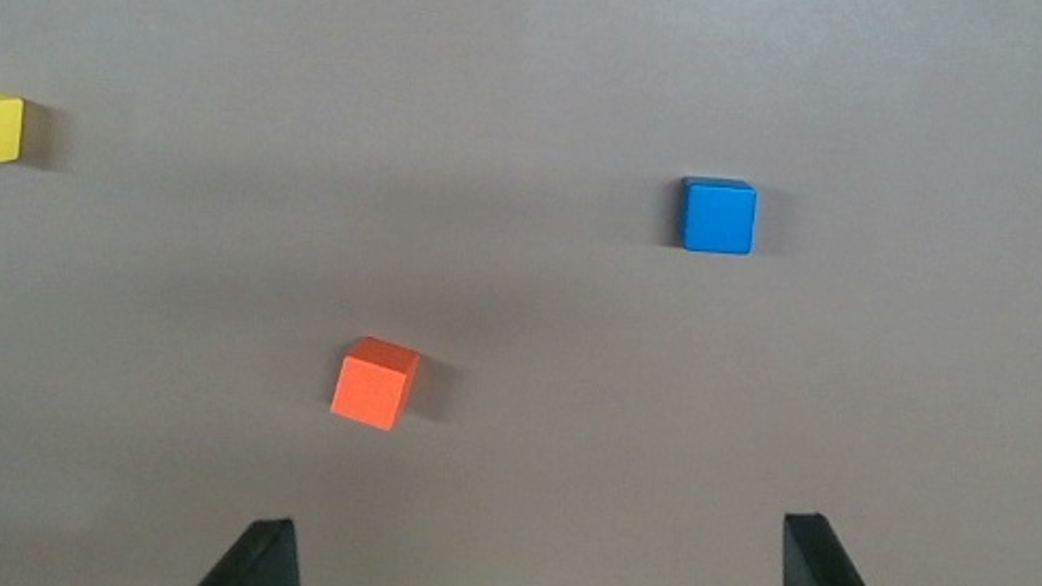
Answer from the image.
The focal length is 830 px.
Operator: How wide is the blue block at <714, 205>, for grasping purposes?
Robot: Something like 53 mm.
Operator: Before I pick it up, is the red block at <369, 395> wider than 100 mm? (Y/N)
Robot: N
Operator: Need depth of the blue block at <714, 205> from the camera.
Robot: The depth is 601 mm.
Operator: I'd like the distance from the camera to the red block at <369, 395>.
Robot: Roughly 635 mm.
